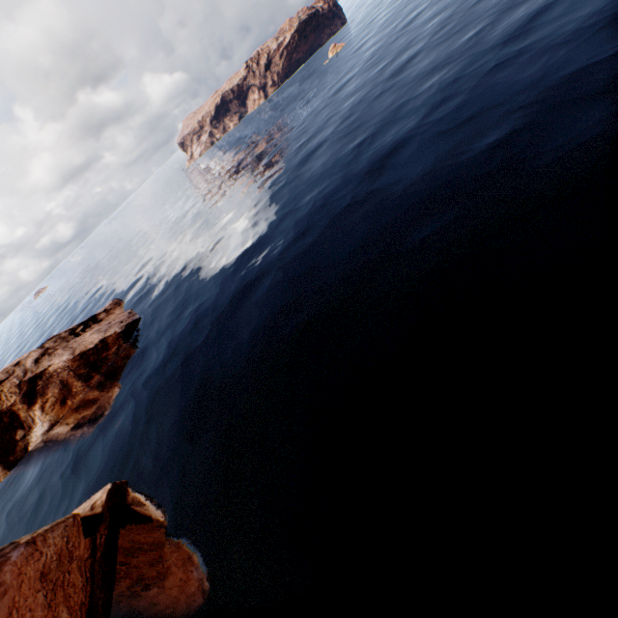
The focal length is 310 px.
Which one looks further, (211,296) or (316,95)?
(316,95)

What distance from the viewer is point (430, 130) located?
3022 cm

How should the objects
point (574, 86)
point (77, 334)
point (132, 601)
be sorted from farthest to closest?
point (77, 334)
point (574, 86)
point (132, 601)

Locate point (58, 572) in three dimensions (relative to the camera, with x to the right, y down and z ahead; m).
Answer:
(-12.59, 13.23, 15.53)

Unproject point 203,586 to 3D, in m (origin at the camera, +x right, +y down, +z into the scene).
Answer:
(-5.18, 13.60, 15.13)

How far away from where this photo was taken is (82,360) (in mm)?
42250

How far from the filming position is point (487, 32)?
37.0 m

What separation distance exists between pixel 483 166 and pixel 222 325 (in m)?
25.6

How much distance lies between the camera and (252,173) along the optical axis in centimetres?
6425

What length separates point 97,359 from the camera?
4288cm

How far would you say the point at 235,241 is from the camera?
4403 centimetres

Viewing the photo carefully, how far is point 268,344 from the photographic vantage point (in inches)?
950

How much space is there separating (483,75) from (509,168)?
17.8 m

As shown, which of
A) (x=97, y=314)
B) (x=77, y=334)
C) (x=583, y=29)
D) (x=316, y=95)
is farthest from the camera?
(x=316, y=95)

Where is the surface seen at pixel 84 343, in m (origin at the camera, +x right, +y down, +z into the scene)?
(-32.04, 4.89, 44.09)

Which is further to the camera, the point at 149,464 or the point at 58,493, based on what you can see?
the point at 58,493

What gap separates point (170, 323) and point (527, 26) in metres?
51.2

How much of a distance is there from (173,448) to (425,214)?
2559 centimetres

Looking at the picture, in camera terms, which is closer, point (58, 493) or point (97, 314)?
point (58, 493)

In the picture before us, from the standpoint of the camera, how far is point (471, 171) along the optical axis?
74.1ft

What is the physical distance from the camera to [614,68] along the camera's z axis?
20.5 metres

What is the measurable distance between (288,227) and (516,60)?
87.7 feet

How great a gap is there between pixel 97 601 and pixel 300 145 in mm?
60229
